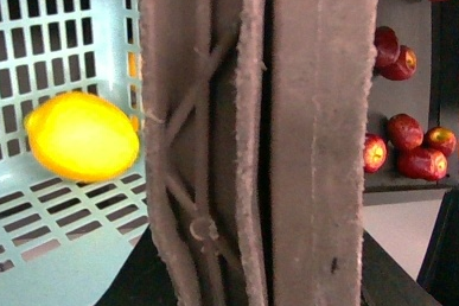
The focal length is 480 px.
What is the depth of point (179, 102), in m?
0.075
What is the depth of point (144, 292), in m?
0.072
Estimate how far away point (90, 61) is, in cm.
37.7
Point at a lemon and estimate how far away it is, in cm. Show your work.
Pixel: (82, 136)
Edge pixels: (38, 160), (126, 116)
Size in the image = √((126 − 38)² + (160 − 116)²) = 98 px
Real size ≈ 6.9 cm
Distance = focal length × real size ÷ size in the image = 480 × 6.9 ÷ 98 = 33.8 cm
